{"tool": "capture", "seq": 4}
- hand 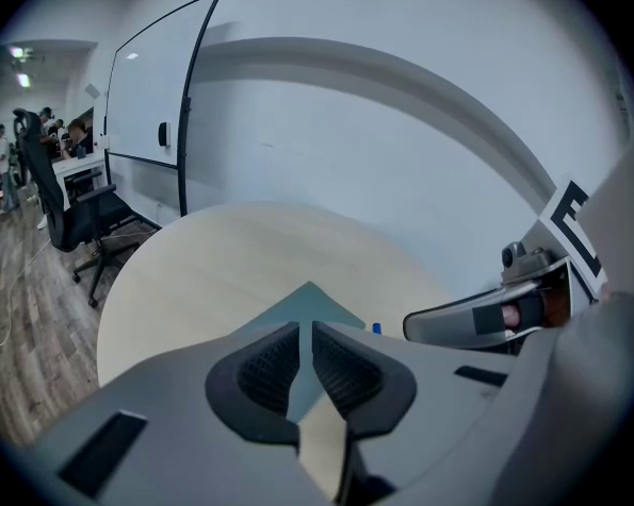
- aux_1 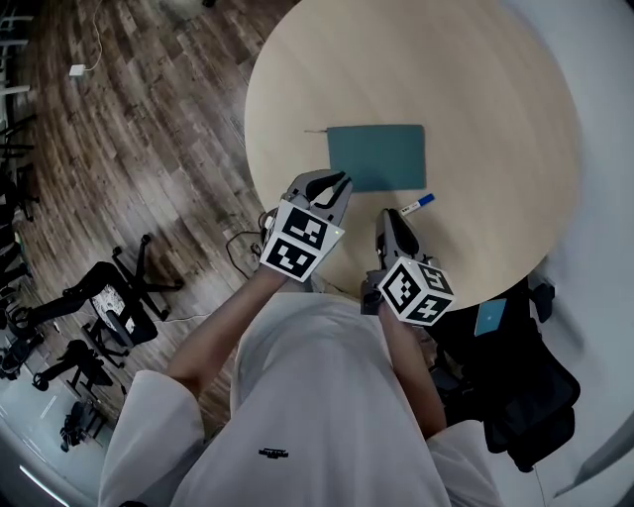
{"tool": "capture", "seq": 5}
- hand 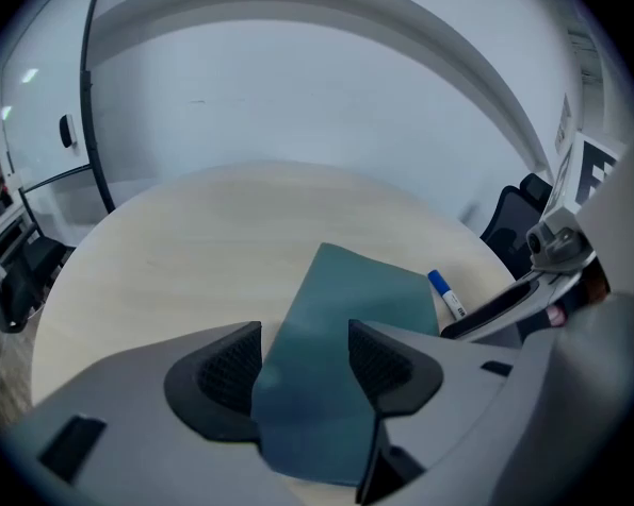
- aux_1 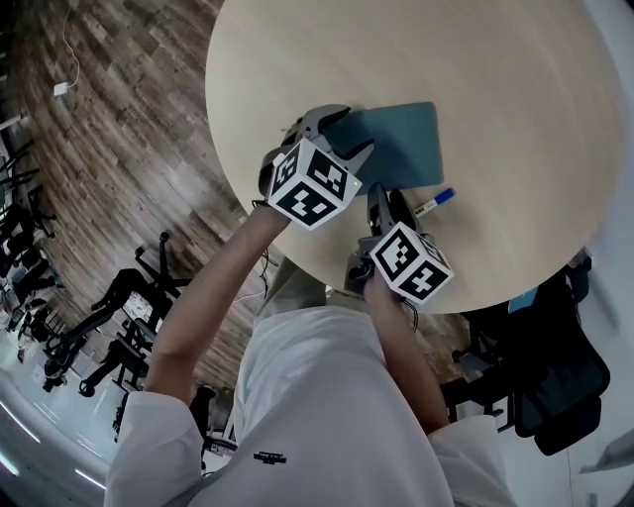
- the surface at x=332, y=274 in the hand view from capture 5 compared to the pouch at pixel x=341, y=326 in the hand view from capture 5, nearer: pouch at pixel x=341, y=326 in the hand view from capture 5
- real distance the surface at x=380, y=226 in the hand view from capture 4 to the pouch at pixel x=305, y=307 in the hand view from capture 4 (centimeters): 74
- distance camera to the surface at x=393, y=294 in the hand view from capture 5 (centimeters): 18
